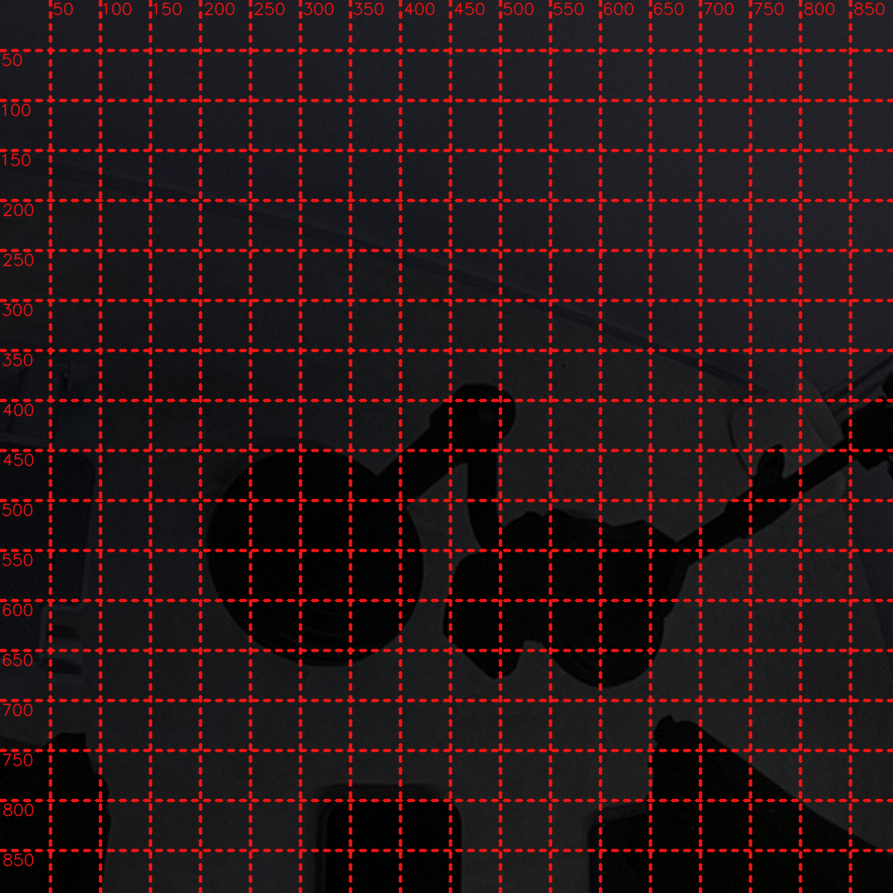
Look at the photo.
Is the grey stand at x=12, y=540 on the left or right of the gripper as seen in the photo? left
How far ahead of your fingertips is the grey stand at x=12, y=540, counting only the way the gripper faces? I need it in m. ~0.126 meters
